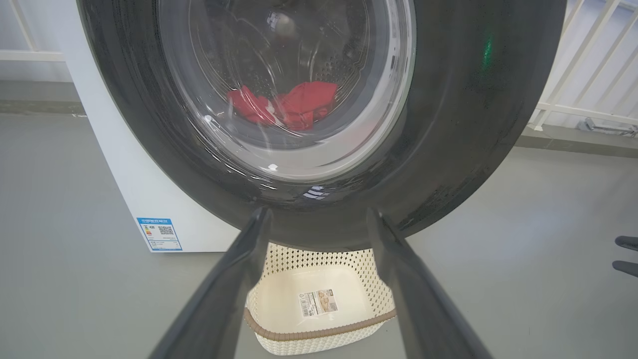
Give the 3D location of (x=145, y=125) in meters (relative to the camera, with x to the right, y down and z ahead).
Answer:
(-0.246, -0.070, 0.343)

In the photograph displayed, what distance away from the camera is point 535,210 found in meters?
0.848

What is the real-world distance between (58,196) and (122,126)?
0.568 meters

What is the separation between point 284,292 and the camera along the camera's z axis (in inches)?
21.01

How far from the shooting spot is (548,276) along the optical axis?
63.2 cm

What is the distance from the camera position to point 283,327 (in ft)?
1.554

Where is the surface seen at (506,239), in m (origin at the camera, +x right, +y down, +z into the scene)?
(0.577, 0.198, 0.730)

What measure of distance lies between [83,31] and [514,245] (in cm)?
105.9

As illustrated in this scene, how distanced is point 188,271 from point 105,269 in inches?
7.25

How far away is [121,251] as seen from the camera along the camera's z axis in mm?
577

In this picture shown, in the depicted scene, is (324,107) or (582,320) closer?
(324,107)

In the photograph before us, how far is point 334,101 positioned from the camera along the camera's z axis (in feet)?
1.452

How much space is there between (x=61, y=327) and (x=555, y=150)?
1.962m

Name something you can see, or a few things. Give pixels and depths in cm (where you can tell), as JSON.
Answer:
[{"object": "white railing", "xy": [573, 75], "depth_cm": 115.7}, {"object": "glass", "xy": [299, 105]}]

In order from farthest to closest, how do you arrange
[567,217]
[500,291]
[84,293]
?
1. [567,217]
2. [500,291]
3. [84,293]

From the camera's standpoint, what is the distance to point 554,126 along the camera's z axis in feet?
4.444

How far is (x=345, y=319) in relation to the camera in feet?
1.620

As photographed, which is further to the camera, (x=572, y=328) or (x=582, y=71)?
(x=582, y=71)
